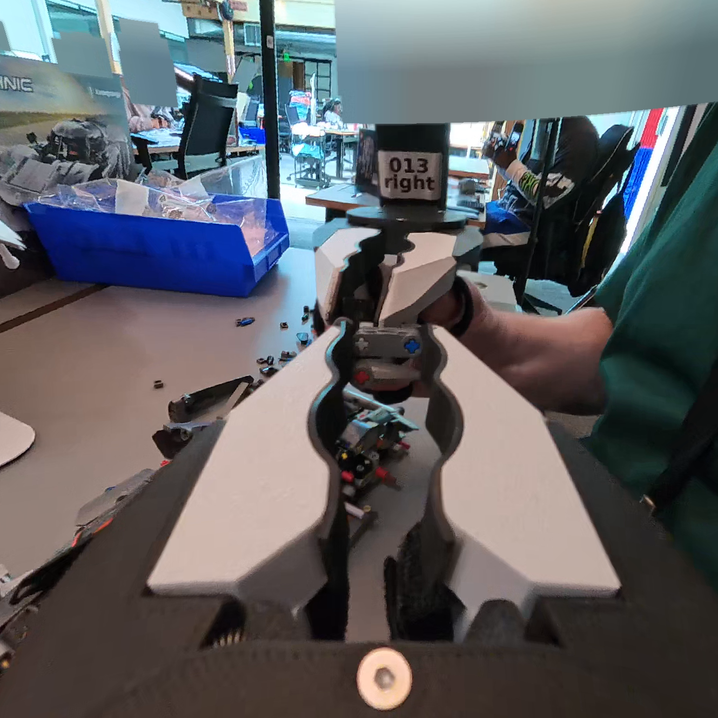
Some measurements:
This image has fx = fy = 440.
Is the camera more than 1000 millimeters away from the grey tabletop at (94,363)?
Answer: no
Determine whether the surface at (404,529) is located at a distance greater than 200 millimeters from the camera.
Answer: yes
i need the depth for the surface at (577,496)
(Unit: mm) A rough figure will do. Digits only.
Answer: 72
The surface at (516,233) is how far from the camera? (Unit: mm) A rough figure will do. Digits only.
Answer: 2070
